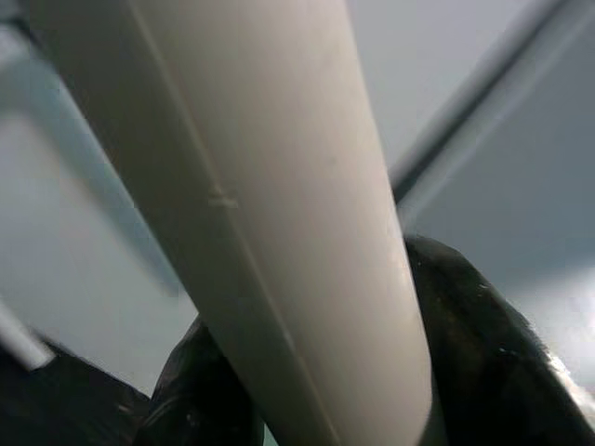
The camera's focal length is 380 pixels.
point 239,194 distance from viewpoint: 5 centimetres
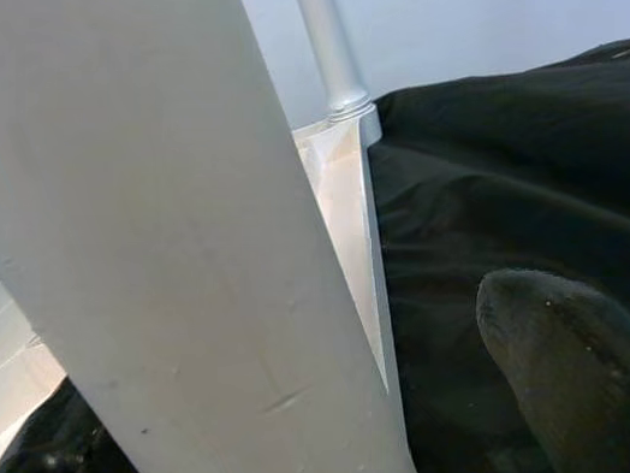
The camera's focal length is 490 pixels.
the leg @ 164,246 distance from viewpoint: 6 centimetres
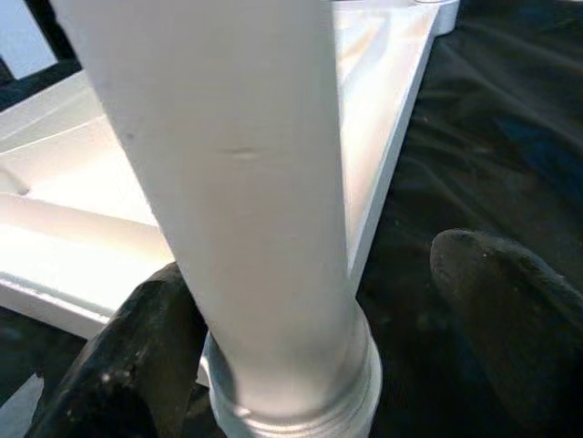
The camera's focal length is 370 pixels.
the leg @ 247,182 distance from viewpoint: 5 centimetres
